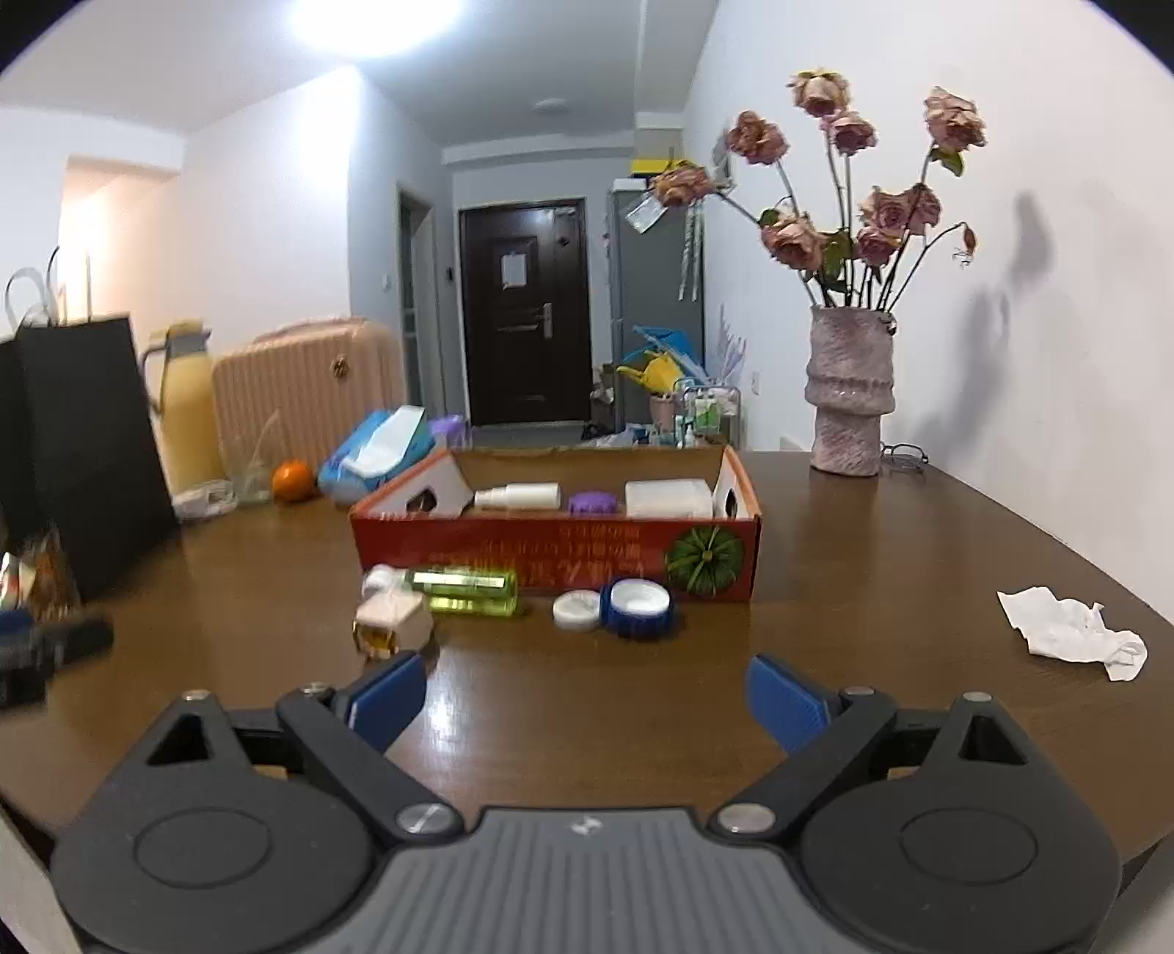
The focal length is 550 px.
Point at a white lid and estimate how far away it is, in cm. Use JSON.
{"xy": [577, 611], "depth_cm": 39.3}
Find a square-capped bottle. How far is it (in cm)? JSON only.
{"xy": [393, 624], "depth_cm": 33.9}
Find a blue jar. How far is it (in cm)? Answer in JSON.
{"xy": [637, 606], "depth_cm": 37.1}
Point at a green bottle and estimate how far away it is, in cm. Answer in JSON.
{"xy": [463, 591], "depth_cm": 40.2}
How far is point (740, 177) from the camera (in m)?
1.865
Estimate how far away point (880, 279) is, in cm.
58.7
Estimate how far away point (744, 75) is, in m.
1.507
